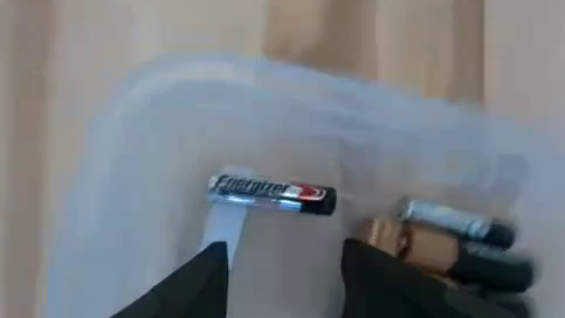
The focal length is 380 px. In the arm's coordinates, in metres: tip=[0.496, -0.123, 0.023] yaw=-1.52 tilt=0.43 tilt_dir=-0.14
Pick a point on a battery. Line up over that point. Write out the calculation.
Battery: at (270, 193)
Where the gripper would land: (274, 253)
Offset right in the image ≈ -0.003 m
Offset up in the image ≈ 0.021 m
Image right, in the arm's axes = (cos(yaw), sin(yaw)) = (cos(-1.52), sin(-1.52)) = (0.051, -0.999)
Image up, in the arm's axes = (-sin(yaw), cos(yaw)) = (0.999, 0.051)
Move = offset right × image right + offset up × image up = -0.003 × (0.051, -0.999) + 0.021 × (0.999, 0.051) = (0.021, 0.004) m
New position = tip + move = (0.496, -0.123) + (0.021, 0.004) = (0.517, -0.119) m
Length of the move = √(0.021² + 0.004²) = 0.021 m
Lined up before moving (within 0.02 m)? 0.021 ≥ 0.02, so no
